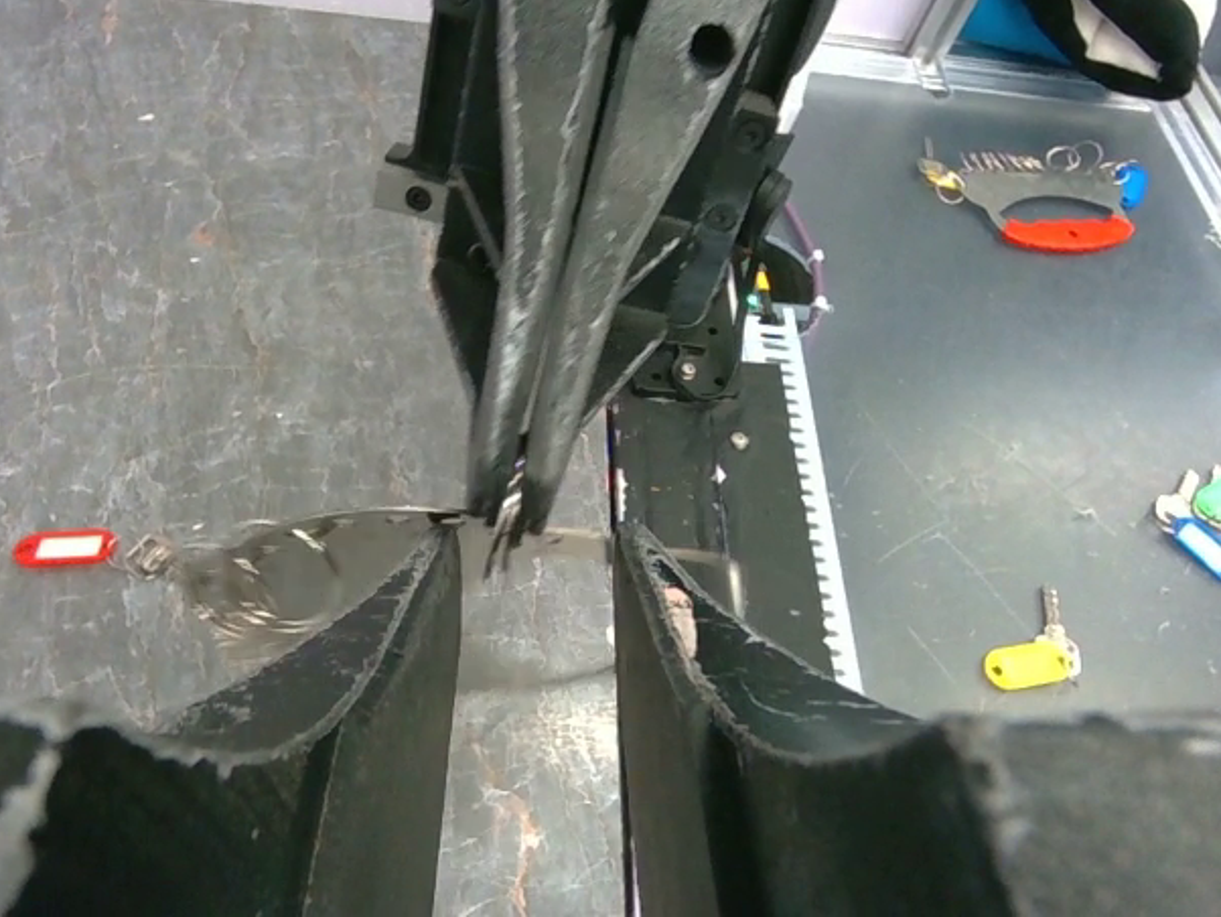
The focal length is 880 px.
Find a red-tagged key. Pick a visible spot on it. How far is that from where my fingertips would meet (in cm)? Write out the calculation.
Where the fingertips would meet: pixel (533, 542), depth ≈ 14.9 cm
Red-tagged key: pixel (63, 546), depth ≈ 44.6 cm
Ahead = object depth - fingertip depth = 44.6 - 14.9 = 29.7 cm
Right of the fingertips ≈ -24.4 cm
Down from the fingertips ≈ 4.0 cm
Total distance = sqrt(ahead^2 + right^2 + down^2) = sqrt(29.7^2 + (-24.4)^2 + 4.0^2) = 38.6 cm
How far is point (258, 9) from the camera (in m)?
0.706
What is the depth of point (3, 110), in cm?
61.1
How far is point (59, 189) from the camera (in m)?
0.578
